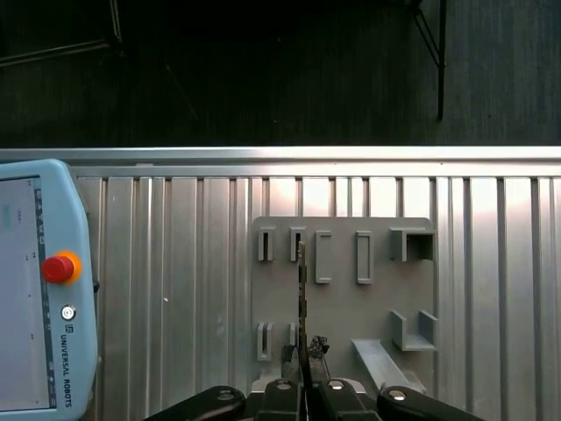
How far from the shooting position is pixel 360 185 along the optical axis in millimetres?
413

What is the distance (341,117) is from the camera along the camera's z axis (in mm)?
1253

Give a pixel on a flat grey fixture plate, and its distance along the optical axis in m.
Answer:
(342, 306), 0.401 m

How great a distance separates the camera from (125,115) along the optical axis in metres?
1.286

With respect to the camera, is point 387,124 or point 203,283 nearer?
point 203,283

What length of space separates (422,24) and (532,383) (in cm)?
117.0

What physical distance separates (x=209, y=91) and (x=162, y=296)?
3.379 ft

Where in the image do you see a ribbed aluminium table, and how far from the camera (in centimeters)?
[175, 263], 41.6 centimeters

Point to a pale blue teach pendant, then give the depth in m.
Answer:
(35,290), 0.386 m

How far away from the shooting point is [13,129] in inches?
51.11

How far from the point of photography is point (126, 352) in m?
0.414

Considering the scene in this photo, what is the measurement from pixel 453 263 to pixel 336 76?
40.23 inches

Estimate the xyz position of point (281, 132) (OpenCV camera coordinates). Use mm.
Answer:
(9, -298, 1259)

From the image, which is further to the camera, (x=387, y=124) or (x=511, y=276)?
(x=387, y=124)

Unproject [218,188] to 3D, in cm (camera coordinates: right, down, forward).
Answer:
(-7.3, -3.2, 41.8)

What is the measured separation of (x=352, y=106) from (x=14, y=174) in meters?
1.091

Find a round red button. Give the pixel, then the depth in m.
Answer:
(56, 267), 0.360 m

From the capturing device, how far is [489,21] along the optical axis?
49.91 inches

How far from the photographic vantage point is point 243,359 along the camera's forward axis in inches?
16.08

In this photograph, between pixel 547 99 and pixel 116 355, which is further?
pixel 547 99

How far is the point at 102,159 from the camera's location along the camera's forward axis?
42.0cm
